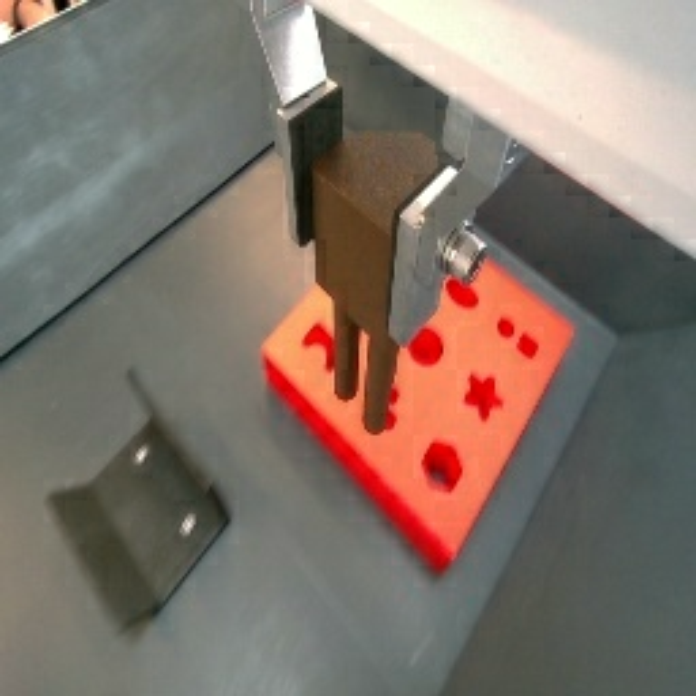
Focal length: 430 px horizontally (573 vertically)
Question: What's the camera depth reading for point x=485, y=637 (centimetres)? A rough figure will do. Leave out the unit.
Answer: 35

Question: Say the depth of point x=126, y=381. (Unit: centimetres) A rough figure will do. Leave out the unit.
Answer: 46

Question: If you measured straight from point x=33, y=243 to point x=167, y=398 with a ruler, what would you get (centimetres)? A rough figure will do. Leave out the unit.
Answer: 21

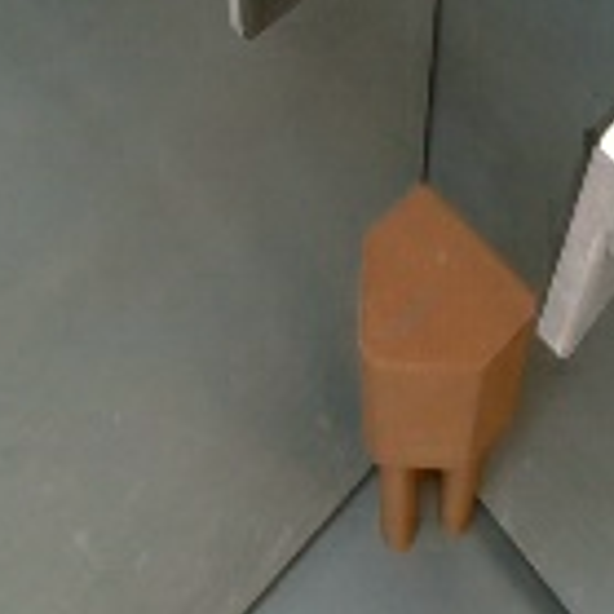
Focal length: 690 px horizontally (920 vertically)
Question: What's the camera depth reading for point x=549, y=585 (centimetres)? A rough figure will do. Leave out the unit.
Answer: 22

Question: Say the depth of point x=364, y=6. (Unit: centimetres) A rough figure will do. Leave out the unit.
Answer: 23

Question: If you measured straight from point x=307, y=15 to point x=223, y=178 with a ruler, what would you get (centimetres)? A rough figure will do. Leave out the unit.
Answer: 5

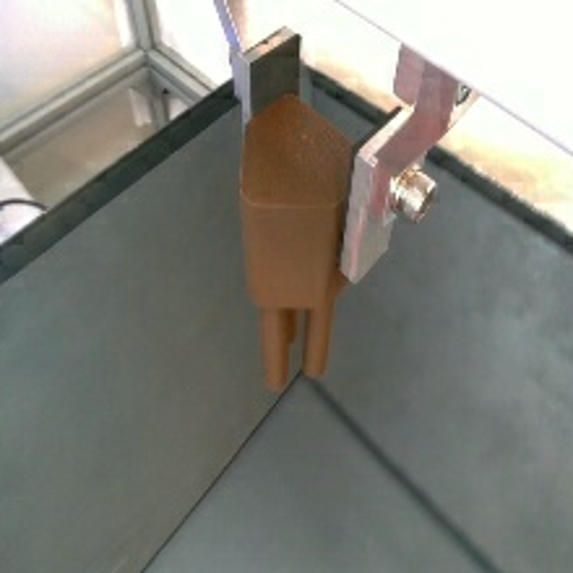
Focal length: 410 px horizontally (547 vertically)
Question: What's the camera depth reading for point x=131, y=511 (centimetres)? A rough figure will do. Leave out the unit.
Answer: 34

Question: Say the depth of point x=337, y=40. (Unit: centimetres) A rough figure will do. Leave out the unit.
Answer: 45

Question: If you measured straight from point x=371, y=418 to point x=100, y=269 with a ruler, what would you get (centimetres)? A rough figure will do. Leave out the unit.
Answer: 27

